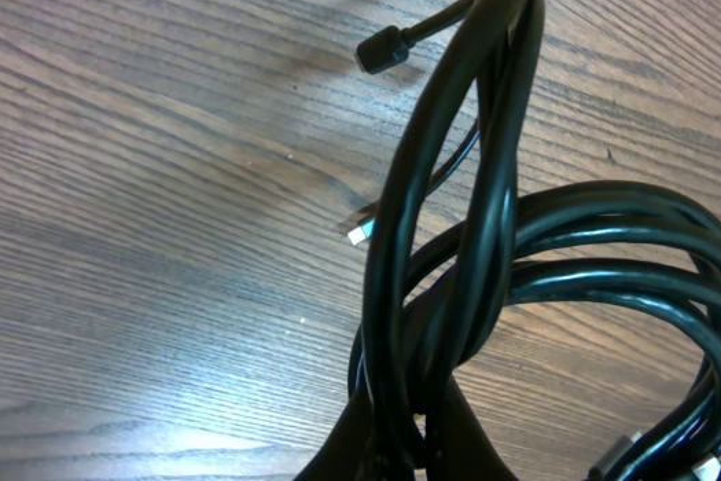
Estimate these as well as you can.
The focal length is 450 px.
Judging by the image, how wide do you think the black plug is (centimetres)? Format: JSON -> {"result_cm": 1.5}
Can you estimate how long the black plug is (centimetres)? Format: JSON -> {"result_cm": 2.5}
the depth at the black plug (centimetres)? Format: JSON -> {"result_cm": 21.0}
